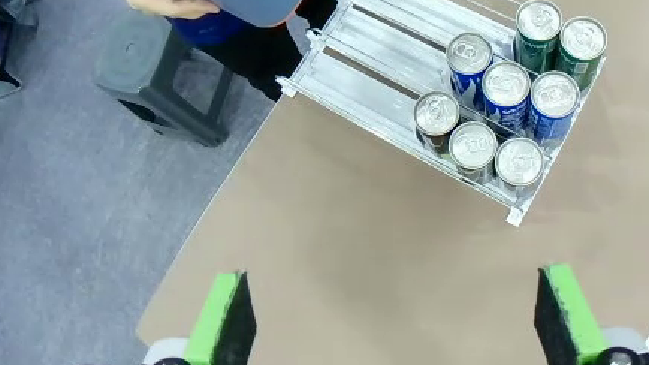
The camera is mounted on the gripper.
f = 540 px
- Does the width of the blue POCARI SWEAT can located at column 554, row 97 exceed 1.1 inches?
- yes
